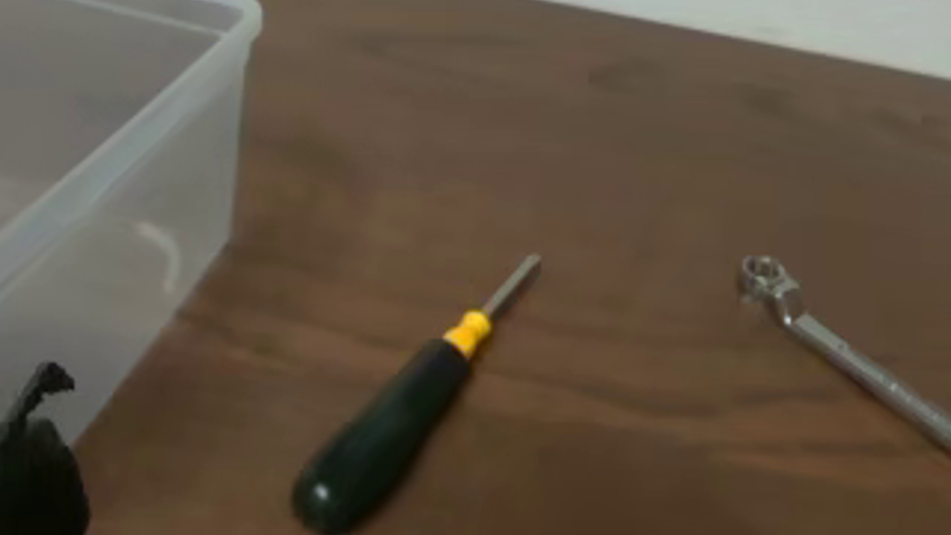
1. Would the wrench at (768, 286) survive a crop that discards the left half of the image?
yes
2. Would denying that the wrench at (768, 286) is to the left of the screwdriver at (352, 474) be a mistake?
no
